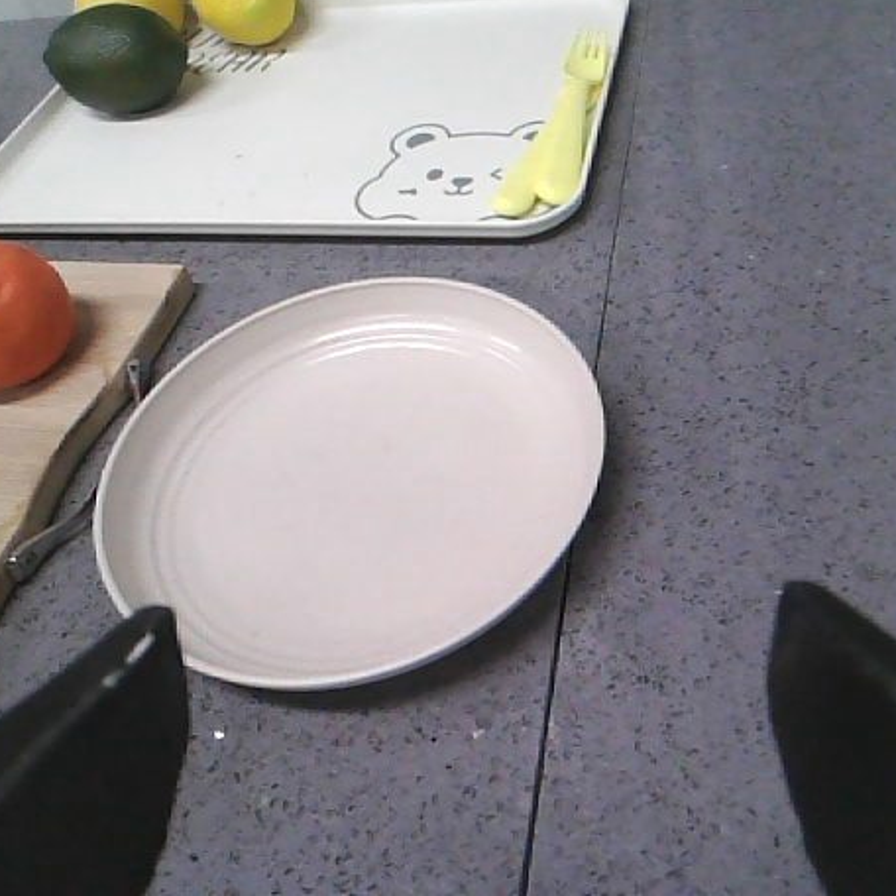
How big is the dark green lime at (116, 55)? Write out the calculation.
True size ≈ 6.8 cm
Edges: (91, 107), (140, 8)
Size in pixels = √((140 - 91)² + (107 - 8)²) = 110 px
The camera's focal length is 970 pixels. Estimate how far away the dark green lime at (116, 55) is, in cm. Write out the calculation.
Depth = focal length · true size / size in pixels = 970 · 6.8 / 110 = 60.0 cm
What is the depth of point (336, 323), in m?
0.443
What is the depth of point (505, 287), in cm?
46.3
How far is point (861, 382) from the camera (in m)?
0.387
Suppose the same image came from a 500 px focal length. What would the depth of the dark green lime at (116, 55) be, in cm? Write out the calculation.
Depth = focal length · true size / size in pixels = 500 · 6.8 / 110 = 30.9 cm
